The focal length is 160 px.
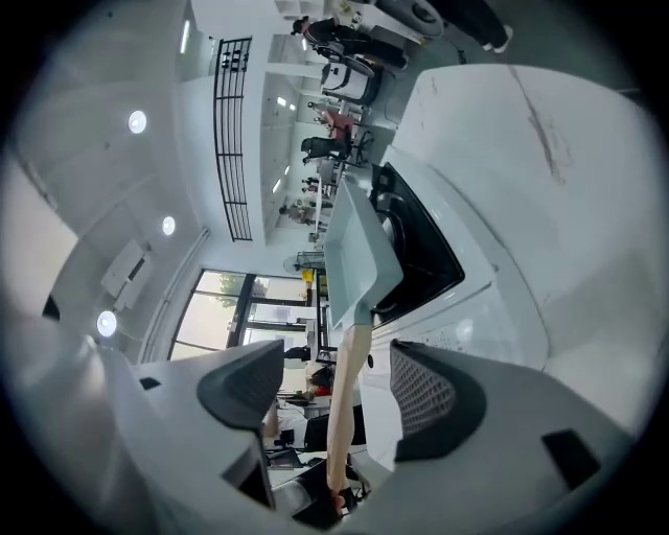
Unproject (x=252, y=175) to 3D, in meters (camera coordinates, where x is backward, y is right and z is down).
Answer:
(-3.777, -2.329, -2.469)

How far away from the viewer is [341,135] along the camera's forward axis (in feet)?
7.287

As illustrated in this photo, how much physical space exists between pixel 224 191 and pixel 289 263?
3089 millimetres

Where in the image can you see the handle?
[342, 408]

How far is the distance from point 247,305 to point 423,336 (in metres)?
5.187

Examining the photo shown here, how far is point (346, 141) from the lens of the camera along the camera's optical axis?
224.8 centimetres

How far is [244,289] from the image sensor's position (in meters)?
4.597

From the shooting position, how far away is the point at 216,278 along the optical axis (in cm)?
457.9

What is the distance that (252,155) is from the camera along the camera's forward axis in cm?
337.4

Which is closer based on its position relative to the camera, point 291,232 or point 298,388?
point 298,388

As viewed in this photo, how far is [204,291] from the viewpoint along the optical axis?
4.202 m

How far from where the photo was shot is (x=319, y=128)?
4.020 metres

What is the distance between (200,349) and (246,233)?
13.304 ft

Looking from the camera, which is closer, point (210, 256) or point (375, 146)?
point (375, 146)

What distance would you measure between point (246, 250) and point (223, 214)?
1.496m

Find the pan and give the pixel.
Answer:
[361,256]

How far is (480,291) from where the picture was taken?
0.294 ft

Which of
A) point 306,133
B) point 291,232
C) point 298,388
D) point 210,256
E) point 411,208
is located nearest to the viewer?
point 411,208

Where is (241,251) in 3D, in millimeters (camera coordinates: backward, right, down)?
(-5273, -3432, -434)
